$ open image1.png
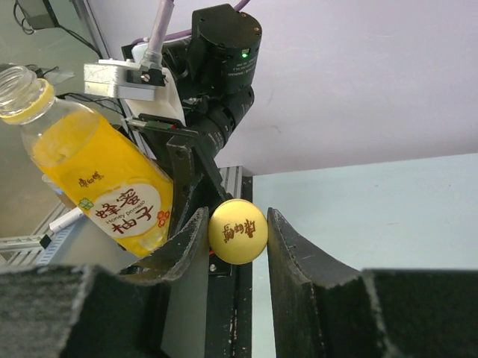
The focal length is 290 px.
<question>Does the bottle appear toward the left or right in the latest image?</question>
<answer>Left</answer>
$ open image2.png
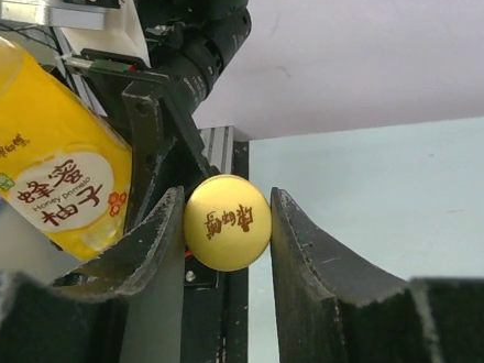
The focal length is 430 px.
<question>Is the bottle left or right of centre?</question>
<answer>Left</answer>
